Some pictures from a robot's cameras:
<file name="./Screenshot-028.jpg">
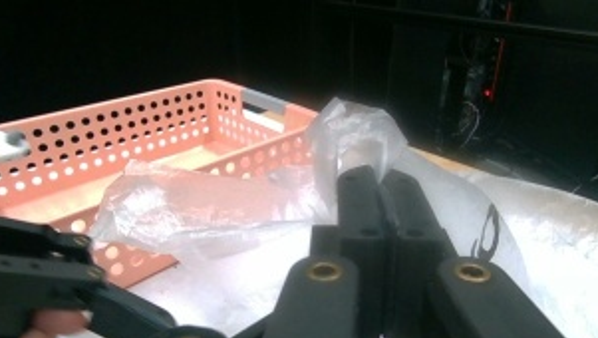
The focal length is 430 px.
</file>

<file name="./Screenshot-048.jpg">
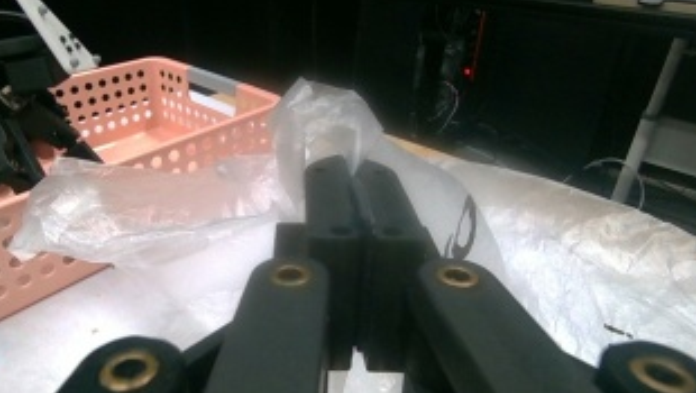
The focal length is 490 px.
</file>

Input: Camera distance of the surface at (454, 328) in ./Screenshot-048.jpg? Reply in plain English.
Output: Depth: 6 cm.
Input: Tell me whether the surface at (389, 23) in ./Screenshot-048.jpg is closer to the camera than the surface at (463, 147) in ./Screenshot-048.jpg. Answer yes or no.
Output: Yes
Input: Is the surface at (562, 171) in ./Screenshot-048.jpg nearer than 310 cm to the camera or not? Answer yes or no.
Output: Yes
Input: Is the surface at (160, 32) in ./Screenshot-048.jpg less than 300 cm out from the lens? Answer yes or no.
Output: Yes
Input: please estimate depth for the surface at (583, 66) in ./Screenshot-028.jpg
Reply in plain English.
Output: About 154 cm.
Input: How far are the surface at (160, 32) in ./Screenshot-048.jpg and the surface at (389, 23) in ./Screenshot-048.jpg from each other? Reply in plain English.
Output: About 74 cm, straight-line.
